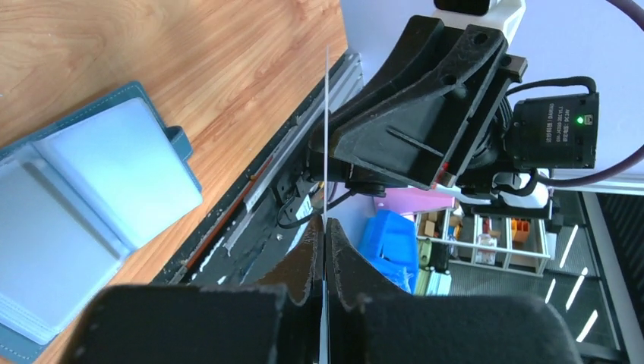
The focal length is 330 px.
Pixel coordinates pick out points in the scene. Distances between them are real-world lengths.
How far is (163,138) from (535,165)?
27.7cm

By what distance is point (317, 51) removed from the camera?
0.51m

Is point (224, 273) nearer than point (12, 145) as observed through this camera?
No

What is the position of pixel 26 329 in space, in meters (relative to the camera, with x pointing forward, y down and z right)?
(0.182, 0.081, -0.169)

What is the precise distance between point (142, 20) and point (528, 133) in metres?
0.30

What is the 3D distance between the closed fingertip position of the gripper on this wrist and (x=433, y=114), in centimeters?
9.9

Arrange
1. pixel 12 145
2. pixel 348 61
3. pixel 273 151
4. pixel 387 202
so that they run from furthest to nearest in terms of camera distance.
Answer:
pixel 387 202 → pixel 348 61 → pixel 273 151 → pixel 12 145

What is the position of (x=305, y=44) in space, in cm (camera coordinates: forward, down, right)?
(47.5, -20.5, -3.2)

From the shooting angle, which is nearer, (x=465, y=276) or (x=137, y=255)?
(x=137, y=255)

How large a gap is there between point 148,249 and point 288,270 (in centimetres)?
22.3

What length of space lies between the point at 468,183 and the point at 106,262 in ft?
1.02

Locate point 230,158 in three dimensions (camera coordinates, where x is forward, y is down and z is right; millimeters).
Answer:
(344, -28, -102)

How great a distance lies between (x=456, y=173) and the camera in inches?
8.26

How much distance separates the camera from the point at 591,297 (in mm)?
3852

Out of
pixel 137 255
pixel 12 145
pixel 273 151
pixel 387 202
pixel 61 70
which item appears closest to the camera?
pixel 12 145

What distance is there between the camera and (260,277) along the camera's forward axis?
402 mm

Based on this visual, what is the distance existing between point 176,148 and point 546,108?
27.5cm

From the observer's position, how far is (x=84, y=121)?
0.19 meters

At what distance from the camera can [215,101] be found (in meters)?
0.32

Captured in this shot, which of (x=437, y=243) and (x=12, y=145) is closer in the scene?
(x=12, y=145)

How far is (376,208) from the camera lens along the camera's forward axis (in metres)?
0.88

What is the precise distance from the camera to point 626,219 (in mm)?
3896

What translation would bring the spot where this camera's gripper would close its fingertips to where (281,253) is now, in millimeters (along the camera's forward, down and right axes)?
(294, 75, -62)

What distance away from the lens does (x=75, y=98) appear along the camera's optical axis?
20.5cm

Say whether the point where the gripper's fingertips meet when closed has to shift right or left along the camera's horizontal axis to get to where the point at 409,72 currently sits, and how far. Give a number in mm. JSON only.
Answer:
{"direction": "right", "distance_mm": 51}

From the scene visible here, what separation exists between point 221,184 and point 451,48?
0.793 ft

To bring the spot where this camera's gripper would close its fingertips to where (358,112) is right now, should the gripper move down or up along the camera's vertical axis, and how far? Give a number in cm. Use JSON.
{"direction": "up", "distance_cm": 5.7}
